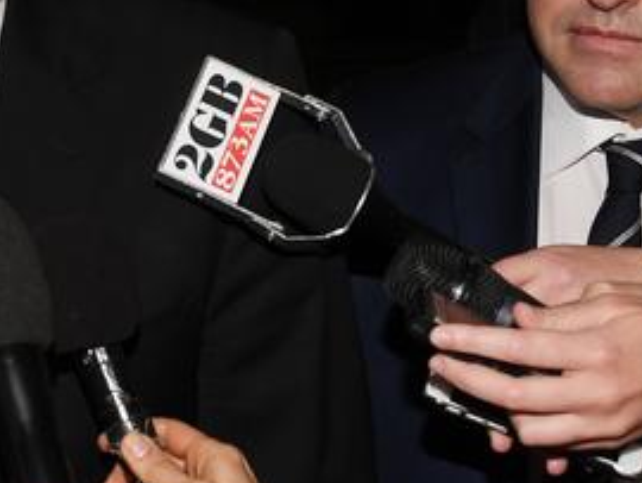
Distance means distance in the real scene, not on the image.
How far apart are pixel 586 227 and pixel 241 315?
500 millimetres

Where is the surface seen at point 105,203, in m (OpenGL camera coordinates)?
(-0.25, 0.05, -2.32)

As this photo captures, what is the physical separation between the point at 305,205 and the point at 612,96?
0.59 m

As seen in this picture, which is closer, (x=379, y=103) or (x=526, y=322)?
(x=526, y=322)

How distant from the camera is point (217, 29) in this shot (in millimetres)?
2418

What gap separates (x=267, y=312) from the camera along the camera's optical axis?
7.72 feet

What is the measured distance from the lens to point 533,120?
2.61 meters

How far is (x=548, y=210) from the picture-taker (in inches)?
102

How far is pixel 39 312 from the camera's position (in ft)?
5.73

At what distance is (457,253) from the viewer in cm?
197

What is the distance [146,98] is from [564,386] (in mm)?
690

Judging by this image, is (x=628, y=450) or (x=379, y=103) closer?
(x=628, y=450)

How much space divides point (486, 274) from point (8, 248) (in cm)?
49

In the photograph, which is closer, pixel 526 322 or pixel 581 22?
pixel 526 322

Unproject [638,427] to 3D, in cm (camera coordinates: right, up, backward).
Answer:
(32, -19, -200)

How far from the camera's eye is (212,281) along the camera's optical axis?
7.69ft

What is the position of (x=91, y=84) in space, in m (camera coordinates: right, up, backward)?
(-0.28, 0.19, -2.38)

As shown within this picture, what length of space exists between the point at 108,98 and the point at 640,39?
657 millimetres

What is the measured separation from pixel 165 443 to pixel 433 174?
0.79 metres

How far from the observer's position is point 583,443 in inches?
79.6

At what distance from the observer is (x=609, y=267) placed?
7.50 ft
